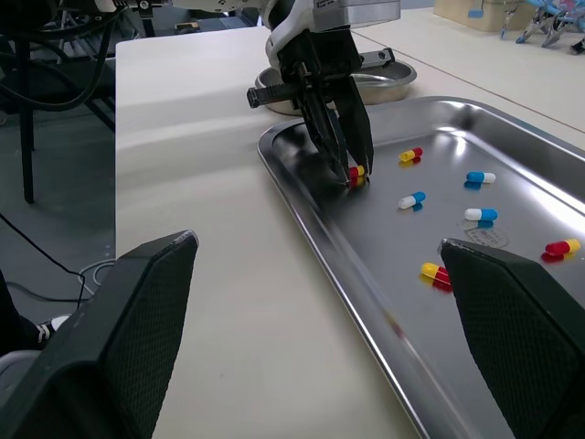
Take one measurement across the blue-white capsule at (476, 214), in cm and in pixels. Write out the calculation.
Actual size ≈ 1.9 cm
Opposite edges: (464, 214), (496, 214)
Size in pixels = 496 - 464 = 32 px
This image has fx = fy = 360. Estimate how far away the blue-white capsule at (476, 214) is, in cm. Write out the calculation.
Distance from the camera = focal length × actual size / size in pixels = 360 × 1.9 / 32 = 21.4 cm
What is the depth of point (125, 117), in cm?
37.0
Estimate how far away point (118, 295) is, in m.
0.063
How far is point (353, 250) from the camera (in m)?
0.208
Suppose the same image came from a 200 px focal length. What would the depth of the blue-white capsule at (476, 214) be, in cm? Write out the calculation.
Distance from the camera = focal length × actual size / size in pixels = 200 × 1.9 / 32 = 11.9 cm
